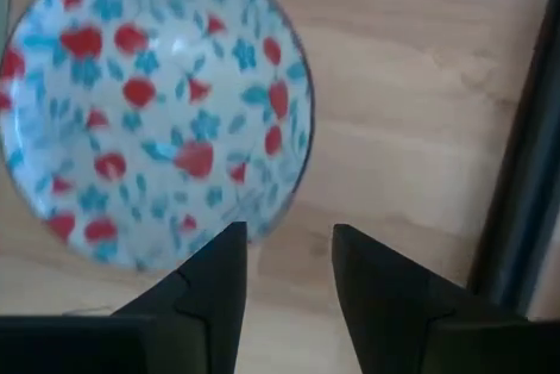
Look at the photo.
TCP to the black frame post at [549, 133] along tool axis (mm): 69
alignment offset from the gripper axis to the black frame post at [549, 133] (mm; use signs: + is right and down): 122, -12
